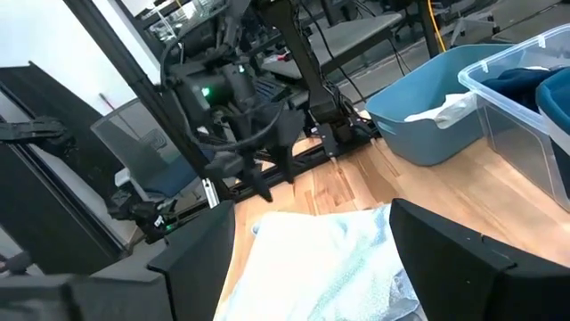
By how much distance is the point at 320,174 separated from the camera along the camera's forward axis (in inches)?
29.07

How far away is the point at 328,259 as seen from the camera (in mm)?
479

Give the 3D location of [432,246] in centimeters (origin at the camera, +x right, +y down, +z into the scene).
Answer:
(3.9, 2.4, 8.0)

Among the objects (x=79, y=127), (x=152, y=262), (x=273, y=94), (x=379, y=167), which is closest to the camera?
(x=152, y=262)

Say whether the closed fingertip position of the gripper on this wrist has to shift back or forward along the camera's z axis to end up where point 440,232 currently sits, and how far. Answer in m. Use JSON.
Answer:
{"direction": "back", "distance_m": 0.033}

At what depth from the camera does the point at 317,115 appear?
2.285 ft

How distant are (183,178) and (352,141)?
2119 millimetres

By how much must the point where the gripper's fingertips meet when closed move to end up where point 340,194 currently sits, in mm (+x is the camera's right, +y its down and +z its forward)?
(99, 57, 522)

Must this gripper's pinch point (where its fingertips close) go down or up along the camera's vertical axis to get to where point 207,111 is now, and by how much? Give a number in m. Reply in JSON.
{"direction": "up", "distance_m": 0.080}

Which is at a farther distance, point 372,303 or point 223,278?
point 372,303

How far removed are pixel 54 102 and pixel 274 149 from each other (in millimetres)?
2865

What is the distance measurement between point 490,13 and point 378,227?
3.702 m

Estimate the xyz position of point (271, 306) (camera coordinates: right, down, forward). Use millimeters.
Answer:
(-32, 239, 470)

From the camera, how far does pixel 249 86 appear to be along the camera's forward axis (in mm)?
408

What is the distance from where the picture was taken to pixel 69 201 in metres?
2.301

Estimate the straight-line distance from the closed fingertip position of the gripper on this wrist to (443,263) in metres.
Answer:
0.046

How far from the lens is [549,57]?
46.6 centimetres

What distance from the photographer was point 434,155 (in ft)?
1.788

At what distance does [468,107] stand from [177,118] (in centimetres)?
62.4

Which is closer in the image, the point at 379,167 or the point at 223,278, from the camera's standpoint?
the point at 223,278

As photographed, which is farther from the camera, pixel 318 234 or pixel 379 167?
pixel 379 167

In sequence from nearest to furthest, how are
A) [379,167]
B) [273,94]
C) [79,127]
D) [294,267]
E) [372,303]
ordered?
[372,303], [294,267], [379,167], [273,94], [79,127]

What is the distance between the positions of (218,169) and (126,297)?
0.336m

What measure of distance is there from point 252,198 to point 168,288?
2.468 feet

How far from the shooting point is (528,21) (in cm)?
274.3

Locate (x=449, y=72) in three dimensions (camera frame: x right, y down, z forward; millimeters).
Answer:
(375, -206, 676)

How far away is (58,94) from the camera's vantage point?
259.6 centimetres
